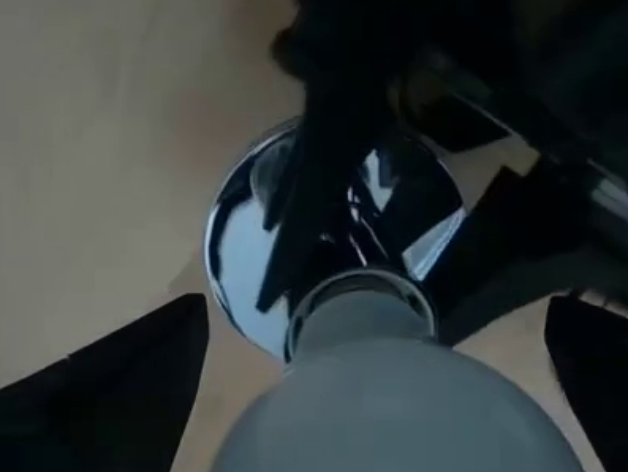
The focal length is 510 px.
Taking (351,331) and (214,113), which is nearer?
(351,331)

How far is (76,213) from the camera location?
18.8 cm

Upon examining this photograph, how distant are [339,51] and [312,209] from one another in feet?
0.12

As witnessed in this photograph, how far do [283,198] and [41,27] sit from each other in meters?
0.11

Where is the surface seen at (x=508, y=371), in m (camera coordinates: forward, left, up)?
(0.224, -0.085, -0.059)

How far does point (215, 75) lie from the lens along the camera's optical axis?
175mm

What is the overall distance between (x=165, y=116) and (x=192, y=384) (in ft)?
0.36

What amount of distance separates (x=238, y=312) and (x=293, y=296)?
0.02 meters

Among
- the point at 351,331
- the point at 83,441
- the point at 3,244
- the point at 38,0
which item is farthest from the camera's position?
the point at 3,244

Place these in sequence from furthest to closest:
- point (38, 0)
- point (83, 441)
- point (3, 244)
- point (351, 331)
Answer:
point (3, 244)
point (38, 0)
point (351, 331)
point (83, 441)

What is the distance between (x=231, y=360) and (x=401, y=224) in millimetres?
108

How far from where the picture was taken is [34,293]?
198mm

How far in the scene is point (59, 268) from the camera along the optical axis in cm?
19.5

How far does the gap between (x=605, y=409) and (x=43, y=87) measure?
18.4 centimetres

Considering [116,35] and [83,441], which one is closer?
[83,441]

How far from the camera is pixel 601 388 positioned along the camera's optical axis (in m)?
0.09

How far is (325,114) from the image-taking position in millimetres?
105

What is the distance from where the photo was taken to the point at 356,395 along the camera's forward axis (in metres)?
0.06

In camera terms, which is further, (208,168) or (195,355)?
(208,168)

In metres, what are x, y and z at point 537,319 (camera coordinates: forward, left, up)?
(0.216, -0.095, -0.035)

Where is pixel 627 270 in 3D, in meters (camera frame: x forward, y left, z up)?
(0.111, -0.069, -0.008)

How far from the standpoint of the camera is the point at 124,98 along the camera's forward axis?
0.18 metres

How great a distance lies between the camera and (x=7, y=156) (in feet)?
0.59
